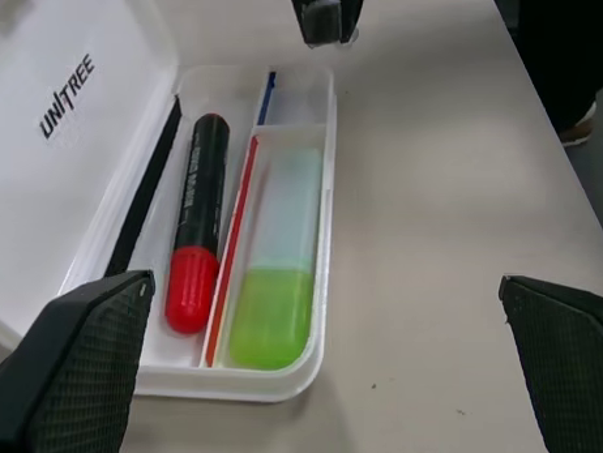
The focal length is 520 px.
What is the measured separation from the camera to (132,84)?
0.786 feet

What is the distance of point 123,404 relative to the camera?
0.269 ft

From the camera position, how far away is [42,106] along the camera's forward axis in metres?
0.180

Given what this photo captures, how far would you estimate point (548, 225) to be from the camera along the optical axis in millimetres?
211

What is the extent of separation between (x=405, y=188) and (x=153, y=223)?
0.370ft

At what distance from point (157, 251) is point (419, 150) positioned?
130 millimetres

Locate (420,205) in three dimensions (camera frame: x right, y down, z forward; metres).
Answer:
(0.051, -0.009, 0.223)

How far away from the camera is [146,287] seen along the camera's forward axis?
10.0 cm

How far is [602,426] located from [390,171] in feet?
0.584

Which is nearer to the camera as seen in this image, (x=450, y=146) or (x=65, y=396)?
(x=65, y=396)

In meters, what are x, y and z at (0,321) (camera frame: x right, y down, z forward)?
(-0.088, 0.028, 0.147)

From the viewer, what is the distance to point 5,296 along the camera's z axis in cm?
15.0

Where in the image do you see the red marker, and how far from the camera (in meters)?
(193,222), 0.212 meters

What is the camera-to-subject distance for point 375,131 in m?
0.261

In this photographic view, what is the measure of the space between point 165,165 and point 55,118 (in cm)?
6.7

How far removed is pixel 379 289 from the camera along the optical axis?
194 millimetres

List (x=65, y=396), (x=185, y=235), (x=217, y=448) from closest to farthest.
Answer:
1. (x=65, y=396)
2. (x=217, y=448)
3. (x=185, y=235)

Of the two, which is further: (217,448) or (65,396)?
(217,448)
